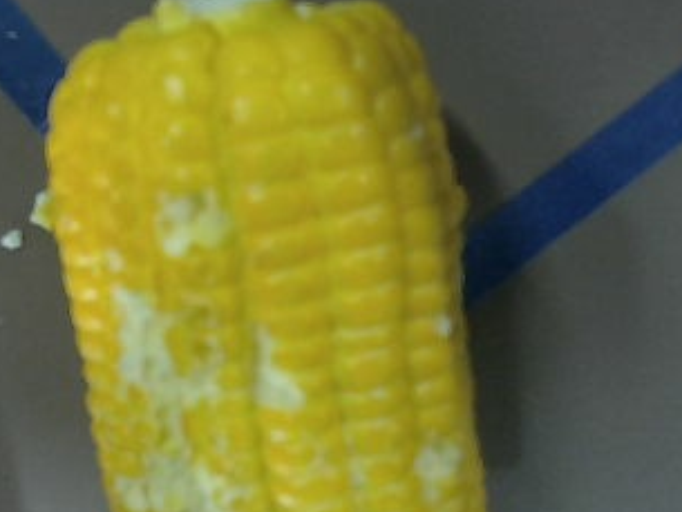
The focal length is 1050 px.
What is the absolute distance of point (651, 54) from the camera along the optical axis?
0.17 meters

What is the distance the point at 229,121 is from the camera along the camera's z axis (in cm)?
11.9

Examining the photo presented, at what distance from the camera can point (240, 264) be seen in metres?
0.12

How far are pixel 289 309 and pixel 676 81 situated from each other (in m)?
0.08

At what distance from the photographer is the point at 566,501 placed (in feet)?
0.62

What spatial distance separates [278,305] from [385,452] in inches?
0.93

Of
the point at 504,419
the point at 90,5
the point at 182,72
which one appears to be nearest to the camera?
the point at 182,72

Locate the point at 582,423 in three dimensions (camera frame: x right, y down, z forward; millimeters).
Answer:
(41, 29, 185)

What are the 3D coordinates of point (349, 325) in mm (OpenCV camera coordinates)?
(1, 8, 127)

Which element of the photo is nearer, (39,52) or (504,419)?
(39,52)

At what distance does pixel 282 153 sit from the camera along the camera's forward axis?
0.395 ft

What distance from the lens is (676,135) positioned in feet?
0.56

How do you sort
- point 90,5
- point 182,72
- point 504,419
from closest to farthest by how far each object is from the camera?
1. point 182,72
2. point 90,5
3. point 504,419

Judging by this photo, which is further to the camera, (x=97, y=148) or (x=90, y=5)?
(x=90, y=5)

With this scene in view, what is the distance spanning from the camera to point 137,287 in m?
0.12

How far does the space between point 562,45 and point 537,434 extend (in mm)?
67

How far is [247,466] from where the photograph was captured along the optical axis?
13.0 centimetres

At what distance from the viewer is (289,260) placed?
4.86 inches

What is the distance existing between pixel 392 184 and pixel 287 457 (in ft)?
0.12

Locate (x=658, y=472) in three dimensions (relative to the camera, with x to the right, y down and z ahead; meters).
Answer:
(0.055, 0.038, 0.189)

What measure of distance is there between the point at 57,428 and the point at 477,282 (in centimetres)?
7.4

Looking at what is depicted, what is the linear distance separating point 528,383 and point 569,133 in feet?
0.14

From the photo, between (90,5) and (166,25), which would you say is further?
(90,5)
